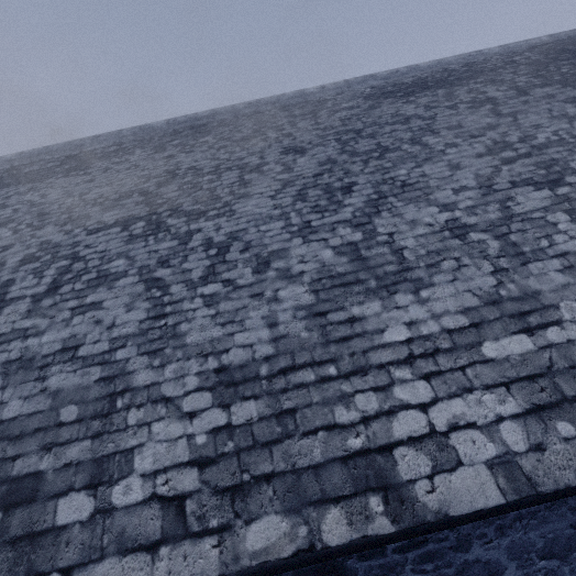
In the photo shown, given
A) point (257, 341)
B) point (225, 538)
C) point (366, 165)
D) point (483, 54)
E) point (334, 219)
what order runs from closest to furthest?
point (225, 538) → point (257, 341) → point (334, 219) → point (366, 165) → point (483, 54)

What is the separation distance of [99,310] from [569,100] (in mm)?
9403

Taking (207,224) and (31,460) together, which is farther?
(207,224)

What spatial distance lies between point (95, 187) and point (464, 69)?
9.07 m

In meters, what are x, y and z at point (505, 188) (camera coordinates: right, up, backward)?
(3.36, 1.55, -5.73)

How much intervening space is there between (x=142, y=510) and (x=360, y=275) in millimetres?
3618

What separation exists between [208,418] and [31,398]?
2203mm

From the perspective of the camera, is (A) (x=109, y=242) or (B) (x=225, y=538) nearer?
(B) (x=225, y=538)

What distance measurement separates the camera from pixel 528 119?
6992 millimetres

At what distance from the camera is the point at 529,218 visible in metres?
5.26

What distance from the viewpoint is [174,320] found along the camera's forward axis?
14.9 ft

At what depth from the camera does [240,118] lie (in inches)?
340

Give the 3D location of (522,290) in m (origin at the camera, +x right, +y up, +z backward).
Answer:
(2.83, -0.03, -4.45)

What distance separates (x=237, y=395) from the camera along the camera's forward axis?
3.83m

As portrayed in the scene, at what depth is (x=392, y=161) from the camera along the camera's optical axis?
6.50m

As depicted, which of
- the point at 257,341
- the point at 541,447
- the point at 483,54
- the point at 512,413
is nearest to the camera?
the point at 541,447

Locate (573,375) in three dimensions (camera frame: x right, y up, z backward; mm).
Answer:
(2877, -887, -3739)

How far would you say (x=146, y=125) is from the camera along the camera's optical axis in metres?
8.59

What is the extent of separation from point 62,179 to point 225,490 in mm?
7625

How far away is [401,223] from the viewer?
213 inches

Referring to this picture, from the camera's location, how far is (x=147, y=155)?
7910mm

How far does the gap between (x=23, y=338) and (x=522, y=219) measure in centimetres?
716

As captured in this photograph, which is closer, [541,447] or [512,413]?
[541,447]
